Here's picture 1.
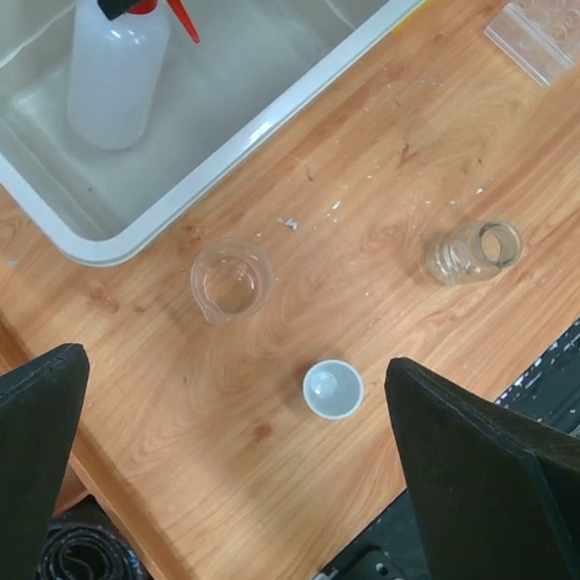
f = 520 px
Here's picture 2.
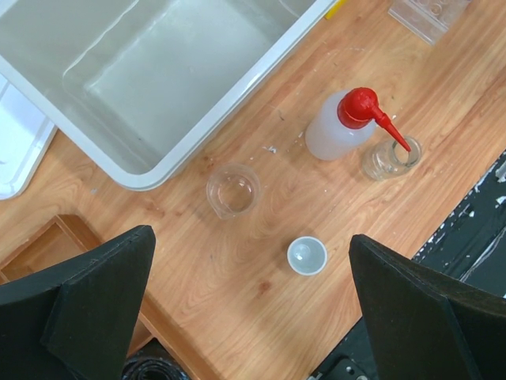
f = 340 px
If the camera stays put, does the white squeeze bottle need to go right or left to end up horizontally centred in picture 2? left
